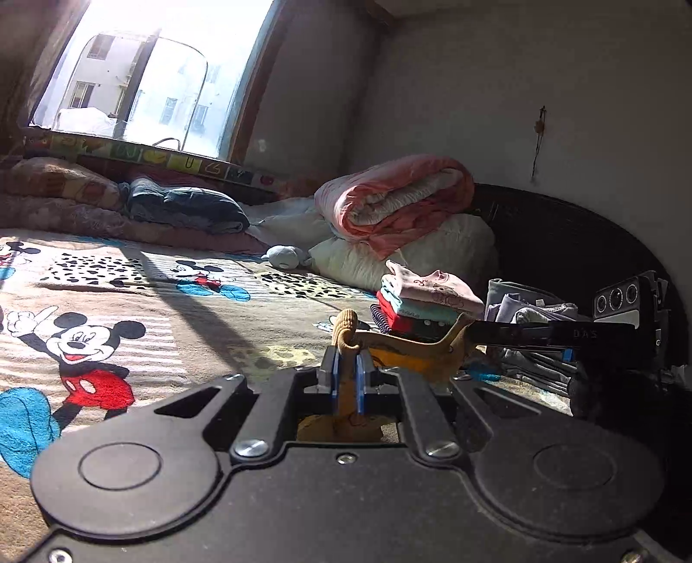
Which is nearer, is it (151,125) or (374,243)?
(374,243)

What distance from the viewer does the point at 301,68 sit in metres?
1.76

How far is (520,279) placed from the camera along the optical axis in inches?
46.42

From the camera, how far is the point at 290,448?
0.06 metres

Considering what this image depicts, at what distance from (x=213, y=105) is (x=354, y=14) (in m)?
1.32

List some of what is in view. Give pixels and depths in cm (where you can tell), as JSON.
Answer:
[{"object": "mustard-yellow garment", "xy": [415, 347]}, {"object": "cartoon-print bed", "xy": [130, 303], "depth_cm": 48.6}]

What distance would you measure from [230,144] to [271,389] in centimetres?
190.2

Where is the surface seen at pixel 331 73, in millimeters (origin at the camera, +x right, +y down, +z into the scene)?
(-109, -1410, 1900)

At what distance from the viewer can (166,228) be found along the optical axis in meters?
1.11

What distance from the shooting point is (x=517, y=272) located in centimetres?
119.3

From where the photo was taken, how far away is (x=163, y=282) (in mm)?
663

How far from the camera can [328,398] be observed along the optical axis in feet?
0.32

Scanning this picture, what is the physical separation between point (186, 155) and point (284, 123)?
659 mm

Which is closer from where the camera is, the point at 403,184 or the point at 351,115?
the point at 403,184

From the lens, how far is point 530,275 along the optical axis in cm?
115.4

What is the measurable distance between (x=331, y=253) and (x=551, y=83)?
1372mm

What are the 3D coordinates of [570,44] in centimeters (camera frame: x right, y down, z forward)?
(114.8, -120.9, 101.6)

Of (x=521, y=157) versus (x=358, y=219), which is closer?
(x=358, y=219)
